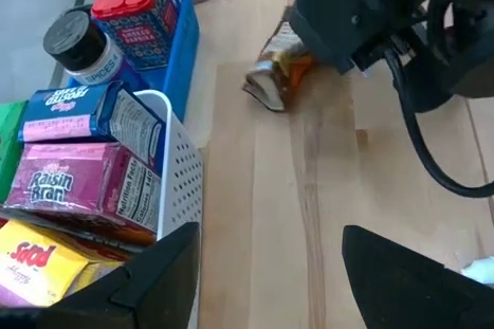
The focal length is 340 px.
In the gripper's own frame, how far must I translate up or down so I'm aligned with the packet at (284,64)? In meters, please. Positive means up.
0.047
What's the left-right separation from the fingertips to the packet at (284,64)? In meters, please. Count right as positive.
0.026
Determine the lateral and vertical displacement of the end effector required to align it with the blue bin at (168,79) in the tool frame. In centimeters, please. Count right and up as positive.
[-7.3, 3.4]
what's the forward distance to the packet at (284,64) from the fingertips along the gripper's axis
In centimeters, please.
21.0
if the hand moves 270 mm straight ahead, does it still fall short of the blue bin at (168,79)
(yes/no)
No
